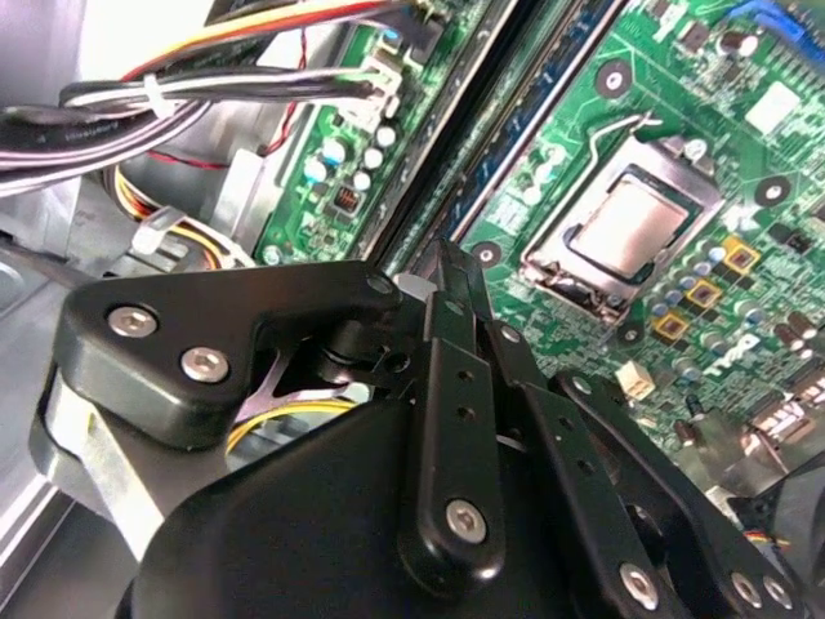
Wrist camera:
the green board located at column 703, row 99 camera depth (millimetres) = 168
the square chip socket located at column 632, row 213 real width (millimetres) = 67
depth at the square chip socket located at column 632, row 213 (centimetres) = 18.4
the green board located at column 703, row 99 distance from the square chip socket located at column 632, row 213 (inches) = 1.7
